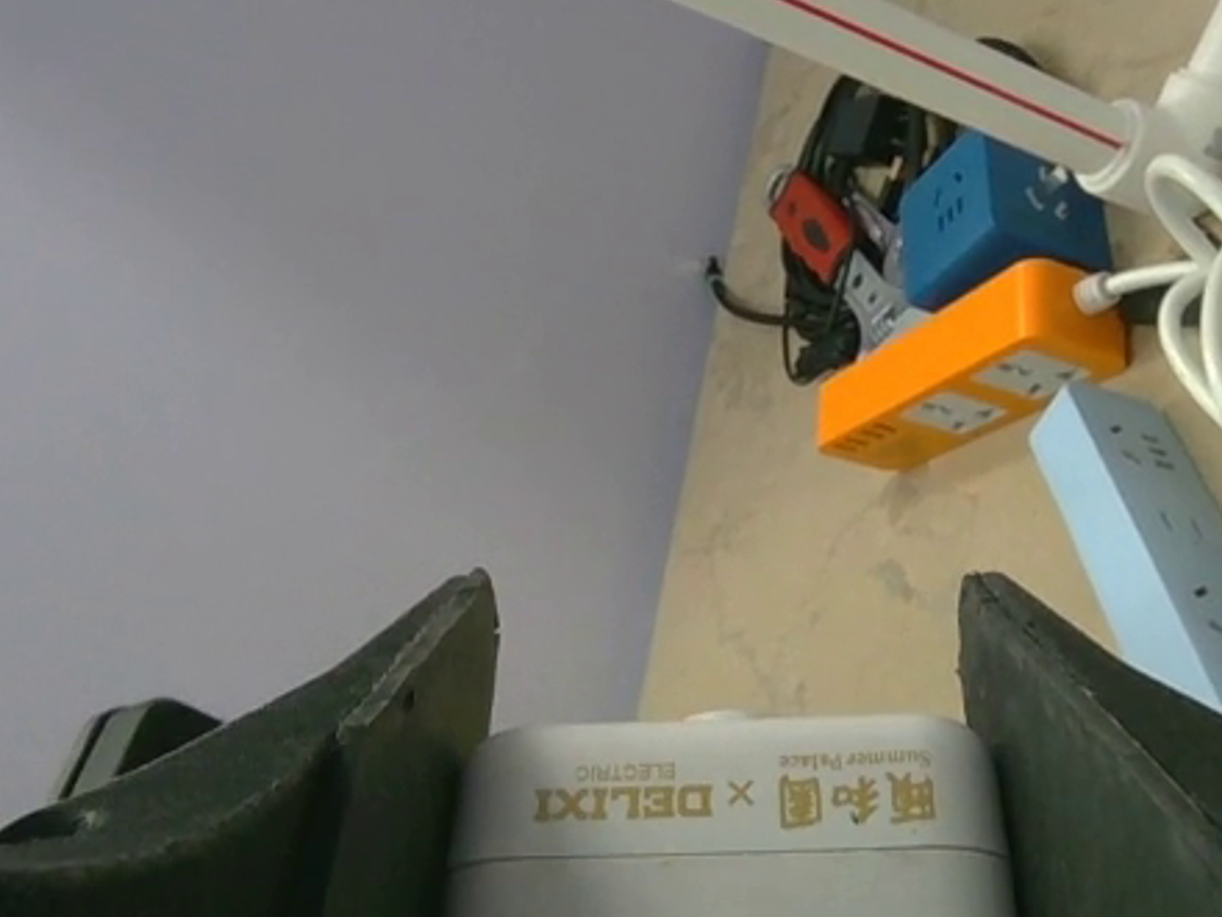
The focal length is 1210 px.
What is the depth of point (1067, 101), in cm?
39.1
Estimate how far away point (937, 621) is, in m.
0.513
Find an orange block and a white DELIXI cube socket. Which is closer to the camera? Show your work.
Orange block: at (973, 368), depth ≈ 45.6 cm
White DELIXI cube socket: at (729, 879), depth ≈ 10.6 cm
Depths: 10.6 < 45.6
Closer to the camera: white DELIXI cube socket
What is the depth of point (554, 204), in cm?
84.3
